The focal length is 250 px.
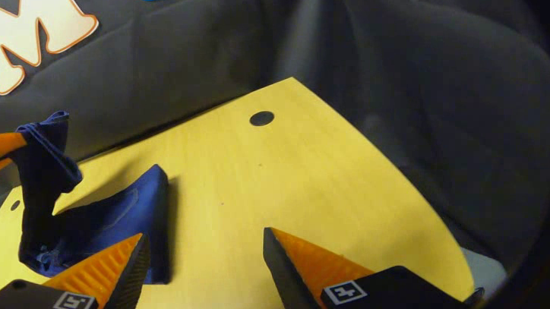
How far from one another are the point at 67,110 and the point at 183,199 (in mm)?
437

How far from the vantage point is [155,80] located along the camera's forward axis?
523 millimetres

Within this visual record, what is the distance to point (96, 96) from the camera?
1.555ft

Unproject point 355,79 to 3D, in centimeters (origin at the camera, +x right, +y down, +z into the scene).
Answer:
(28.8, -27.2, 76.3)

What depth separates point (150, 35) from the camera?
44.6cm

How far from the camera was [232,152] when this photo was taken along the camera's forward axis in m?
0.477

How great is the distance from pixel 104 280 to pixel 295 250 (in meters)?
0.098

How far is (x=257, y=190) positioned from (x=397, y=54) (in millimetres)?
635

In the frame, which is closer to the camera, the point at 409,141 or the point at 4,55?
the point at 4,55

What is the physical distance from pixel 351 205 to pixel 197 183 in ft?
0.899

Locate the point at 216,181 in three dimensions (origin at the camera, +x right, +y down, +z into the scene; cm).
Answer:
(-10.3, 5.5, 42.8)

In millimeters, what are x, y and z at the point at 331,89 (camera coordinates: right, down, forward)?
(192, -225, 746)

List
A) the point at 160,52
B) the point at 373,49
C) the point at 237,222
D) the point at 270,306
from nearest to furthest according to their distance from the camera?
1. the point at 270,306
2. the point at 237,222
3. the point at 160,52
4. the point at 373,49

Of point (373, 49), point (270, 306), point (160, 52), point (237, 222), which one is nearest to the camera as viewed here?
point (270, 306)

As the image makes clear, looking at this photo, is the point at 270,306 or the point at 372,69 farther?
the point at 372,69

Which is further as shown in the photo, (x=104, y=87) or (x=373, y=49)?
(x=373, y=49)

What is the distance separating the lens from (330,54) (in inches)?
26.31

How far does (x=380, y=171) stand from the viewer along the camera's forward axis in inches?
14.25

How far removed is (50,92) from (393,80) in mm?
1016

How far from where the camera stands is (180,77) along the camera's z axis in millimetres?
545

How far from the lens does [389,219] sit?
0.976 ft

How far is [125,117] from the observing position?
550 millimetres

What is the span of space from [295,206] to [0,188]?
107.9cm
